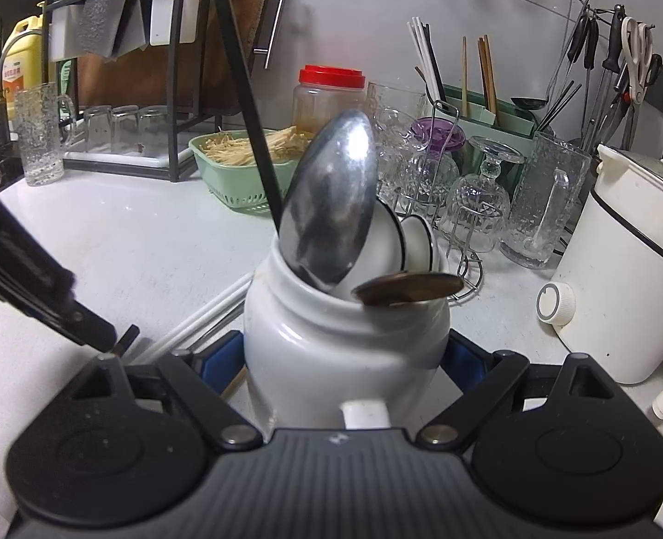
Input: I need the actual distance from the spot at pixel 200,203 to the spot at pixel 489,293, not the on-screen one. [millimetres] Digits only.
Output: 340
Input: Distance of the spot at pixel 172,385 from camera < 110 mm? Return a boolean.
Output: True
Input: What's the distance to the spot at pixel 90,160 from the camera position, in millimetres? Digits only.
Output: 424
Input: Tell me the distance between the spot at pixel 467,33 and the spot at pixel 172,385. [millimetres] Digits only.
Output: 537
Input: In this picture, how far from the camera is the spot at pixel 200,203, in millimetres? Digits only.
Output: 384
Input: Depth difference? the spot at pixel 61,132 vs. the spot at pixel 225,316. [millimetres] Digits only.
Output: 149
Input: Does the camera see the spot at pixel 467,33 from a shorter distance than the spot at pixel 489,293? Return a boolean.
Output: False
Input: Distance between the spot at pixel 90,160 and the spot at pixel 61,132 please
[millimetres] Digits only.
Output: 87
